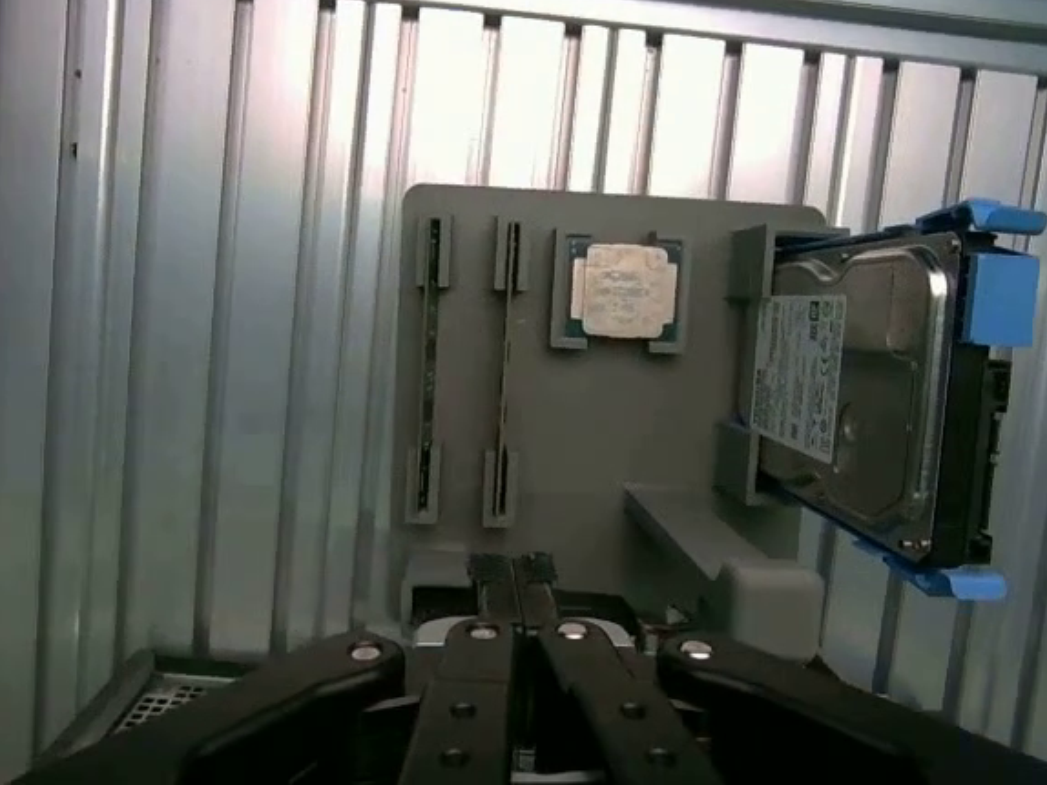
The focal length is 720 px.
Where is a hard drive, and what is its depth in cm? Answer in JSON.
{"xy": [876, 406], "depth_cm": 23.6}
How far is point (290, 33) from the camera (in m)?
0.345
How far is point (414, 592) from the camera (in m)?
0.320
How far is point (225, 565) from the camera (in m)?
0.361
